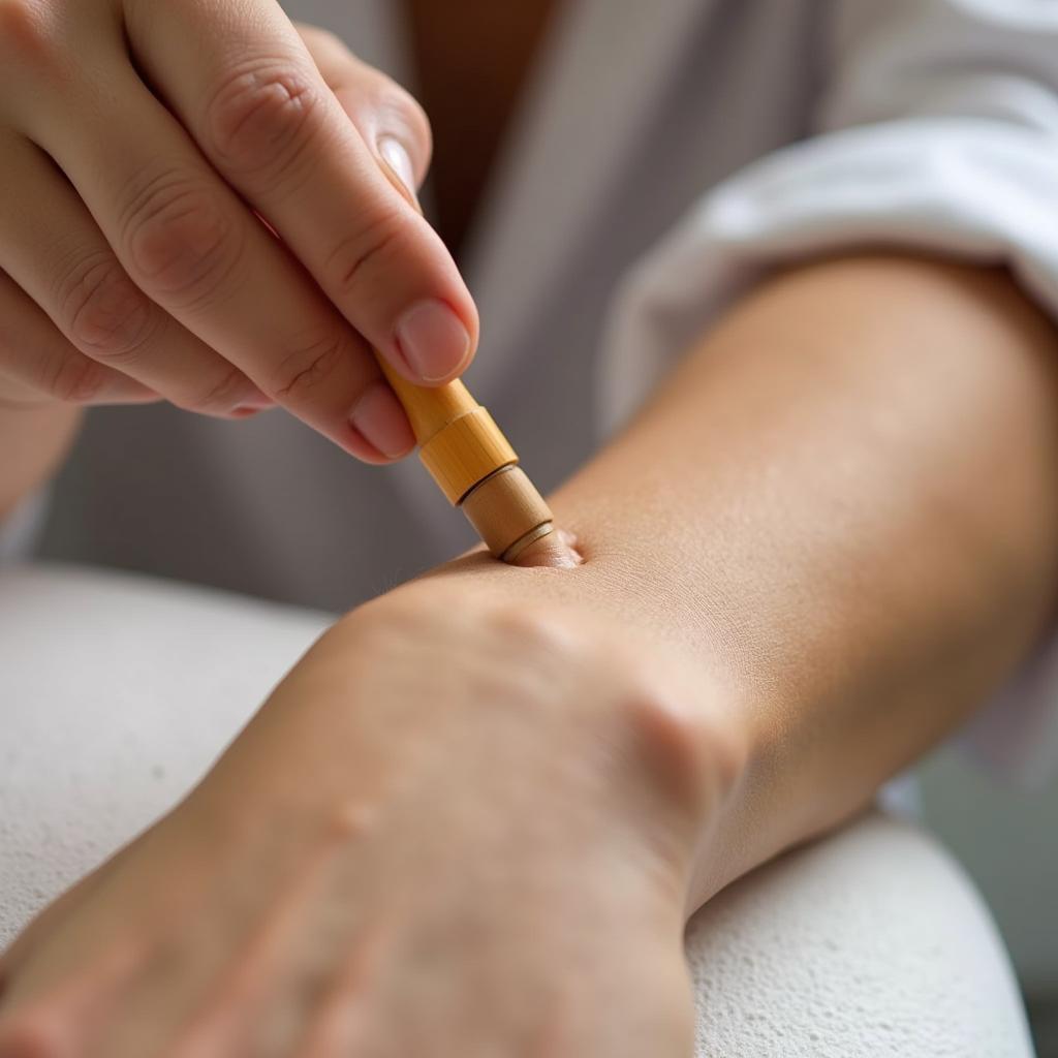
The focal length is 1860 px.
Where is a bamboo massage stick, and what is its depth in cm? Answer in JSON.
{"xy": [470, 454], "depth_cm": 25.7}
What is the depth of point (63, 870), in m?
0.259
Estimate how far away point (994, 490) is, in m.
0.319
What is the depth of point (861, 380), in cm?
31.9
